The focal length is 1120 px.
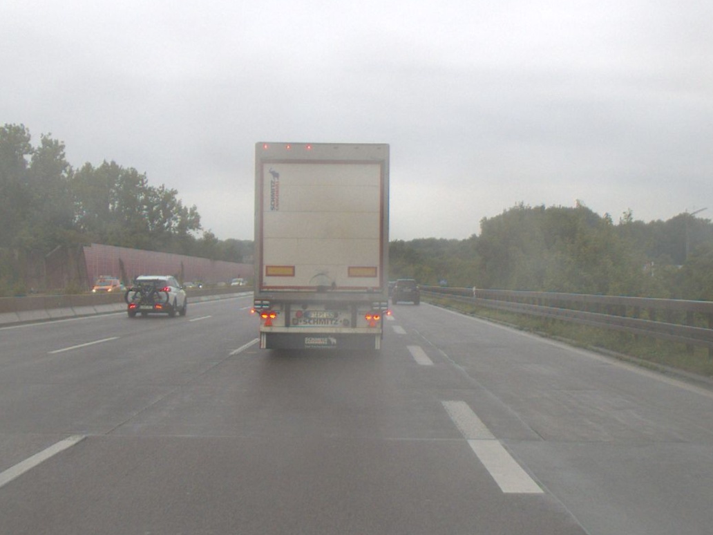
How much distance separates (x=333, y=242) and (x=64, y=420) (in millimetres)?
9184

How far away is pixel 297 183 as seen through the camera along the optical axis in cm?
2053

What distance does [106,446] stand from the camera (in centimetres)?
1001

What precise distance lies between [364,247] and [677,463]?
11676 mm

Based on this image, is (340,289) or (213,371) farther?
(340,289)

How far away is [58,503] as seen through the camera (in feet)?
24.7

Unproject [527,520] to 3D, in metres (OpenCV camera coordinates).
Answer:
(1.10, 1.54, 7.17)

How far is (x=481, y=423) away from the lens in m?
11.9

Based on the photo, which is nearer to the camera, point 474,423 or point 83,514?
point 83,514

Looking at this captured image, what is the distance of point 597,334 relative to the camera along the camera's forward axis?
85.4 feet

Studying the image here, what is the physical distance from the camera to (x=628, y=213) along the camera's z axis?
58737mm

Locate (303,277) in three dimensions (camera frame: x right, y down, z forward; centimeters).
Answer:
(-97, 18, 2053)

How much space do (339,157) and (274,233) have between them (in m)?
1.79

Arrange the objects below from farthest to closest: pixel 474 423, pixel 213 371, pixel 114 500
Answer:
1. pixel 213 371
2. pixel 474 423
3. pixel 114 500

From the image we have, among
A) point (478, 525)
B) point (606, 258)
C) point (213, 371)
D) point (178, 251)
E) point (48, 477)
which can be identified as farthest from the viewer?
point (606, 258)

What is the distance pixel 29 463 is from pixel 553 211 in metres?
72.1

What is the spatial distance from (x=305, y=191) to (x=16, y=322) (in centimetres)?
1801

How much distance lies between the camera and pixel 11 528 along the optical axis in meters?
6.69

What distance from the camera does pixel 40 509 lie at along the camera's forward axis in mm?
7272

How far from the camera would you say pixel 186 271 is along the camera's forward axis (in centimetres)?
2027

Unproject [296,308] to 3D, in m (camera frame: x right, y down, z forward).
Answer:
(-1.11, 0.73, 20.53)

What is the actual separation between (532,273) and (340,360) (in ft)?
146

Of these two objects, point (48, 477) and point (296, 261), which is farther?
point (296, 261)
